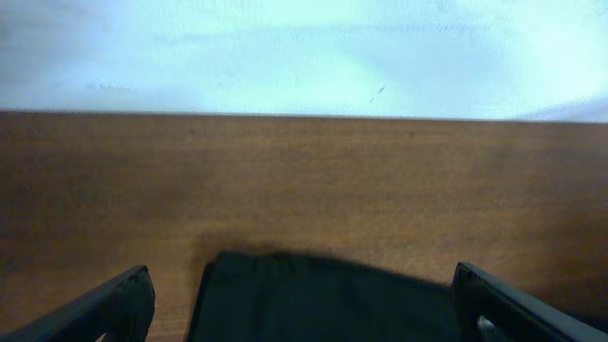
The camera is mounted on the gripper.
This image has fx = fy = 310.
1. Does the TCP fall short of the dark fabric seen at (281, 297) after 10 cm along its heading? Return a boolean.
false
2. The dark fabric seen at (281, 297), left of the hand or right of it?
left
